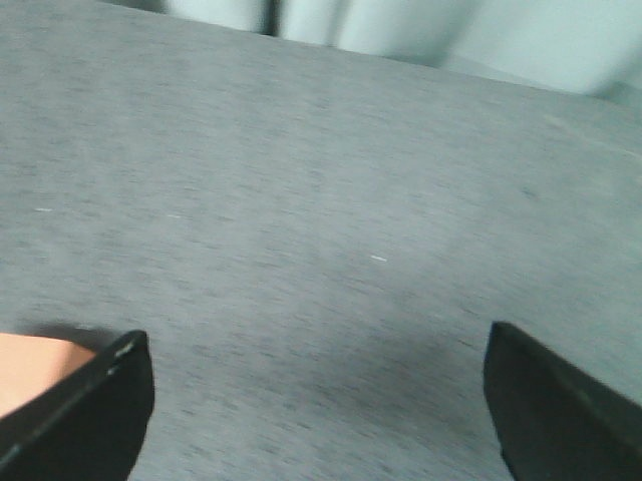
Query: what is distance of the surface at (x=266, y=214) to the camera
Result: Approximately 36.8 centimetres.
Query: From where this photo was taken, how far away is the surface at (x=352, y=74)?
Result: It's 43.1 centimetres away.
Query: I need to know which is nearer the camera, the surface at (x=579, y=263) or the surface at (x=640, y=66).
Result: Should be the surface at (x=579, y=263).
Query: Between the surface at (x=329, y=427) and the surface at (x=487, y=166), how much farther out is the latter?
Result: Roughly 9.5 centimetres.
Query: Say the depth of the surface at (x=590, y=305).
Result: I'd say 36.9 centimetres.
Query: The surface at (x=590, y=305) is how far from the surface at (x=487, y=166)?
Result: Around 13.0 centimetres, point to point.
